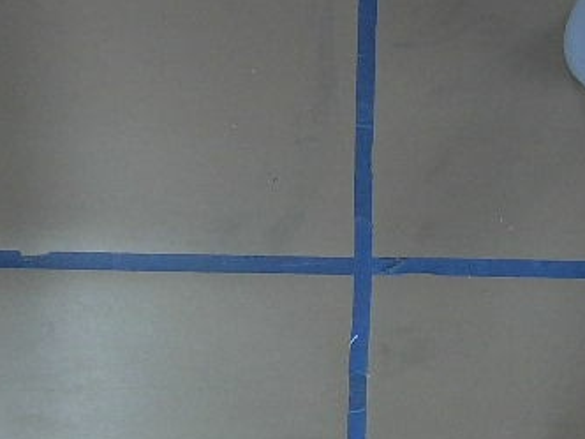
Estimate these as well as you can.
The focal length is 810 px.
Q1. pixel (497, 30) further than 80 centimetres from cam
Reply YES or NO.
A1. NO

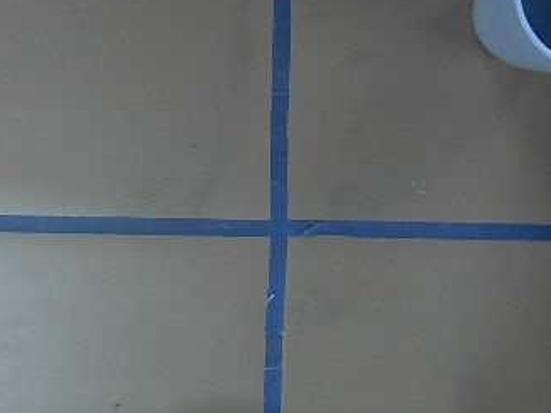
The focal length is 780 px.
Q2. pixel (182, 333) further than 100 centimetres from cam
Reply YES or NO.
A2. NO

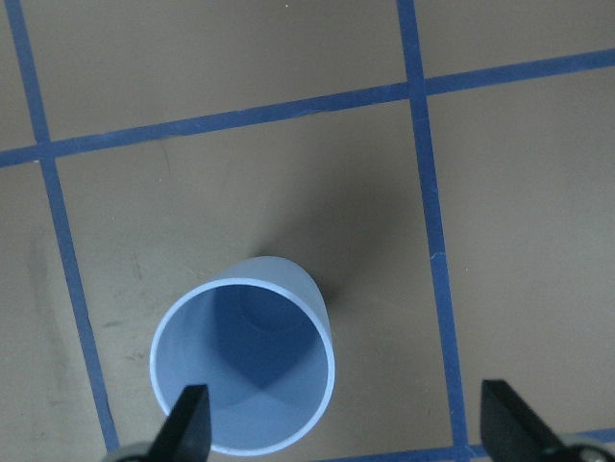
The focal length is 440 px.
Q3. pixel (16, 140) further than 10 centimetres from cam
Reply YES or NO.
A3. YES

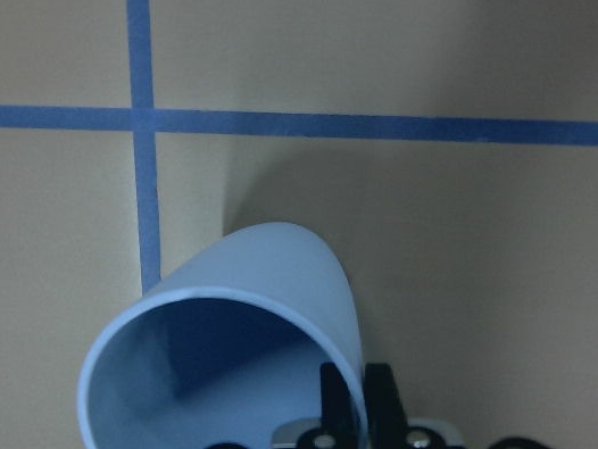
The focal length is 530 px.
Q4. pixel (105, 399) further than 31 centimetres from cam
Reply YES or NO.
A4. NO

